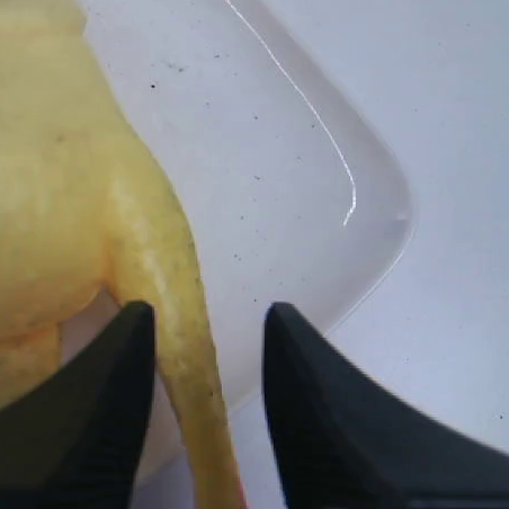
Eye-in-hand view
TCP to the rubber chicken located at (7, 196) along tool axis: 1 cm
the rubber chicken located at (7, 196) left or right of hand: left
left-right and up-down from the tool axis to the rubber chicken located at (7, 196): left: 4 cm, up: 4 cm
